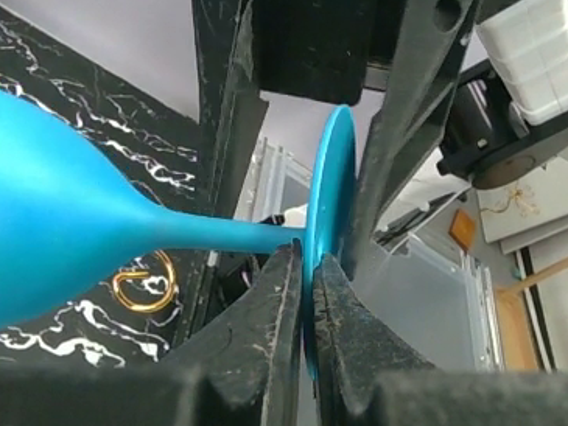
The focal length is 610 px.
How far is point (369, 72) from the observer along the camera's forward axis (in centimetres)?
22.1

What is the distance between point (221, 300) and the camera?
2.361 feet

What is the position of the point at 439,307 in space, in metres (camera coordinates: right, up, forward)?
(0.260, -0.156, 1.010)

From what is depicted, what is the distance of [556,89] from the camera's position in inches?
16.95

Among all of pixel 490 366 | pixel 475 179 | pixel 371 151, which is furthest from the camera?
pixel 490 366

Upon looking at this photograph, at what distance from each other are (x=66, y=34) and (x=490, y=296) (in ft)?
2.734

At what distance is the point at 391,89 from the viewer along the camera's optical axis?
16.9cm

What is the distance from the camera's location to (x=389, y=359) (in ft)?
0.268

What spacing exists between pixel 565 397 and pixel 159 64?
2.772 ft

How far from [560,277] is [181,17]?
93.75 inches

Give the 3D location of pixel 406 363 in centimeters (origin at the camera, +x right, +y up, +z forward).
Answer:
(1.6, -2.0, 8.0)

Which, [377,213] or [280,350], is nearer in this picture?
[280,350]

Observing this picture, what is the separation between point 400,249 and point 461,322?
16.4 cm

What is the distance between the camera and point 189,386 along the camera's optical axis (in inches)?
1.53

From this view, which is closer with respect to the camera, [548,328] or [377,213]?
[377,213]

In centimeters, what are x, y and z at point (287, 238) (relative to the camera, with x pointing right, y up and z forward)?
(0.1, -0.6, 15.4)

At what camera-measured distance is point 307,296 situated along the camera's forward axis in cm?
12.7

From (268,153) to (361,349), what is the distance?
84.9cm

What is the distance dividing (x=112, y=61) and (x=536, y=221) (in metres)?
2.276

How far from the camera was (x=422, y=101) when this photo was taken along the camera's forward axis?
187 millimetres

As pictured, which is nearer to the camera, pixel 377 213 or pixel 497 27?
pixel 377 213

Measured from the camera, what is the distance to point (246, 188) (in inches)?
33.88

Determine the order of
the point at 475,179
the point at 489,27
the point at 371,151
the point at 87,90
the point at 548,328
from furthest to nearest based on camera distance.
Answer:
1. the point at 548,328
2. the point at 87,90
3. the point at 475,179
4. the point at 489,27
5. the point at 371,151
